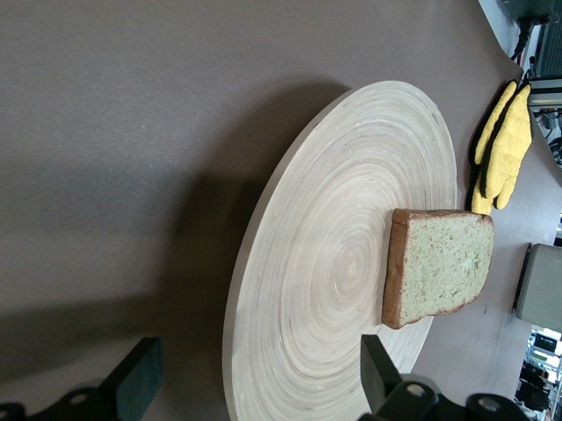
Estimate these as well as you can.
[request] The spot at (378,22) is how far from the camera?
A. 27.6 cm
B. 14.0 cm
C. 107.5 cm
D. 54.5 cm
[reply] A. 27.6 cm
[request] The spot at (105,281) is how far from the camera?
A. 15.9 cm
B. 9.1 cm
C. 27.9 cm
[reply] A. 15.9 cm
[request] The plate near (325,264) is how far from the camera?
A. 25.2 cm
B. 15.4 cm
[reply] A. 25.2 cm
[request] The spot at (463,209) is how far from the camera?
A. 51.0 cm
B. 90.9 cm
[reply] A. 51.0 cm
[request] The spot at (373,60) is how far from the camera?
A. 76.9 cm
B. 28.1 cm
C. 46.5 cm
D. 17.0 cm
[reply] B. 28.1 cm
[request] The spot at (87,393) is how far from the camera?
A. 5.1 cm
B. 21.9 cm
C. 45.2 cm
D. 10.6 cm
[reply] D. 10.6 cm
